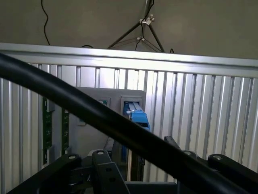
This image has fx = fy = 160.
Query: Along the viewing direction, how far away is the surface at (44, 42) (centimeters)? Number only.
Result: 111.9
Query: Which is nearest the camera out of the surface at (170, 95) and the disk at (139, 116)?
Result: disk at (139, 116)
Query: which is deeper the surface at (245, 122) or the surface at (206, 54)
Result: surface at (206, 54)
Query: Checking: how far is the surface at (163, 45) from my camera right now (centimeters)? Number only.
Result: 113.8
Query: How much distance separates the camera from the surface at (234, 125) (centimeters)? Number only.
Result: 33.8
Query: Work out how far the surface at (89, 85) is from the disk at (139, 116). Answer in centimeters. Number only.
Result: 18.8
